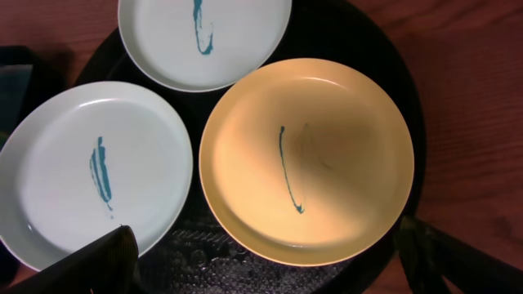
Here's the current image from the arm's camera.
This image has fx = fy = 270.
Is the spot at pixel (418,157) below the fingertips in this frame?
no
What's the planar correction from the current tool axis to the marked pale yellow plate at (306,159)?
right by 4.3 cm, down by 4.2 cm
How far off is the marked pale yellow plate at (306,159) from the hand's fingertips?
15.8 cm
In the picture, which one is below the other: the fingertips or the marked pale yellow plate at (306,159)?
the fingertips
